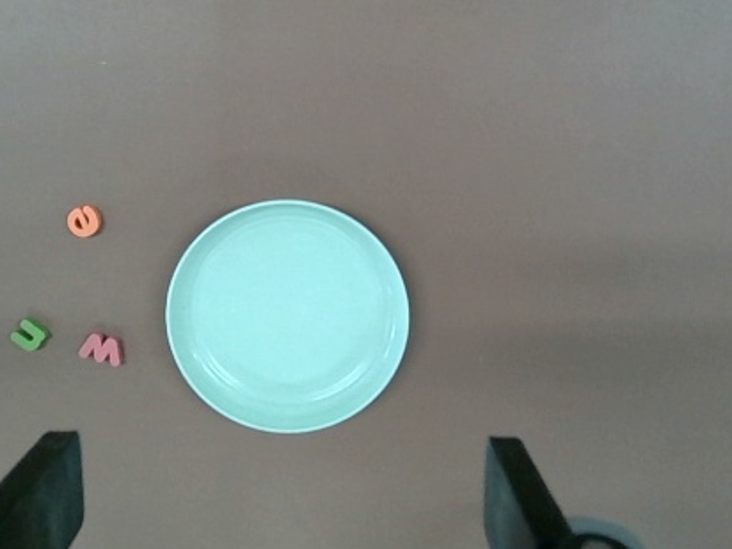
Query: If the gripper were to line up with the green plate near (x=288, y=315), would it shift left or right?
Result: left
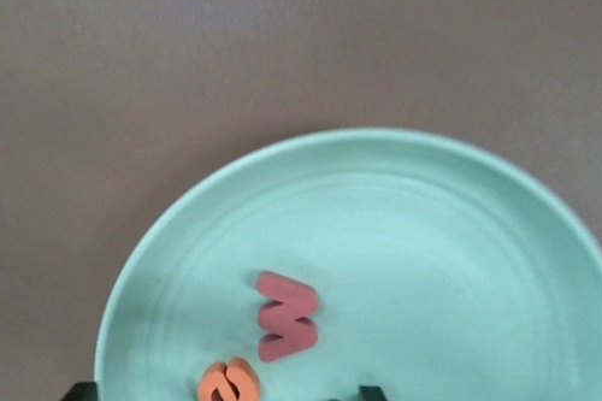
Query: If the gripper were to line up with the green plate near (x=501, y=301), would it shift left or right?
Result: right
